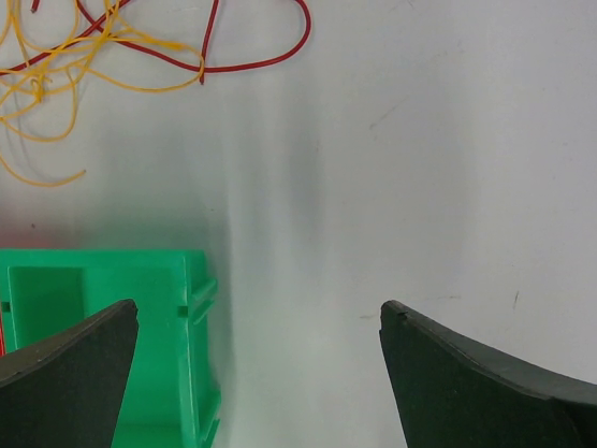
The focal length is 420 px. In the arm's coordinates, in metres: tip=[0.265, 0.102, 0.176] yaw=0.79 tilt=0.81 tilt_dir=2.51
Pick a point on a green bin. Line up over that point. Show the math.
Green bin: at (48, 289)
Where the gripper would land: (292, 264)
Gap right in the picture ≈ -0.163 m
Gap up in the picture ≈ -0.014 m
Picture right, in the arm's axes = (cos(yaw), sin(yaw)) = (cos(0.79), sin(0.79)) = (0.704, 0.710)
Picture up, in the arm's axes = (-sin(yaw), cos(yaw)) = (-0.710, 0.704)
Move = gap right × picture right + gap up × picture up = -0.163 × (0.704, 0.710) + (-0.014) × (-0.710, 0.704) = (-0.105, -0.126) m
Goal = tip + move = (0.265, 0.102) + (-0.105, -0.126) = (0.160, -0.024) m
Length of the move = √((-0.105)² + (-0.126)²) = 0.164 m
Lined up already (within 0.02 m)? 0.164 ≥ 0.02, so no
